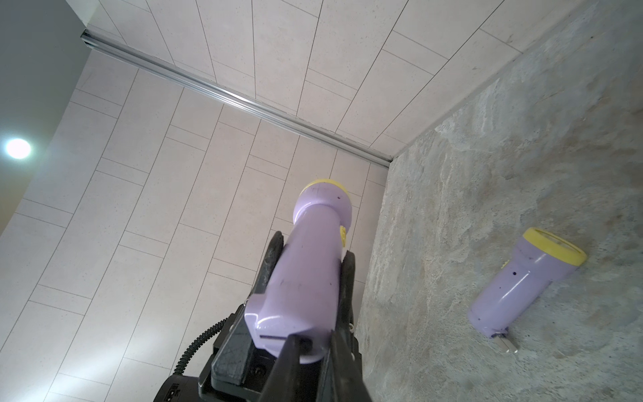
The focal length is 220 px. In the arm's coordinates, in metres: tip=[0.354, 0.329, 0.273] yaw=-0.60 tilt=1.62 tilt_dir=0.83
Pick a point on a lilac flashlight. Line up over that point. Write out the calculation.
Lilac flashlight: pixel (546, 257)
Spot straight below the gripper: right of the picture
Gap right in the picture ≈ 0.051 m (as if seen from straight overhead; perspective puts the point's pixel left of the landing spot)
Gap up in the picture ≈ 0.124 m
Picture right, in the arm's axes = (cos(yaw), sin(yaw)) = (cos(-0.60), sin(-0.60)) = (0.825, -0.565)
Picture up, in the arm's axes = (-sin(yaw), cos(yaw)) = (0.565, 0.825)
Move = gap right · picture right + gap up · picture up = 0.051 · (0.825, -0.565) + 0.124 · (0.565, 0.825) = (0.112, 0.073) m
Goal = tip + move = (0.354, 0.329) + (0.112, 0.073) = (0.466, 0.402) m
Length of the move = √(0.112² + 0.073²) = 0.134 m
Lined up before moving (within 0.02 m)? 0.134 ≥ 0.02, so no
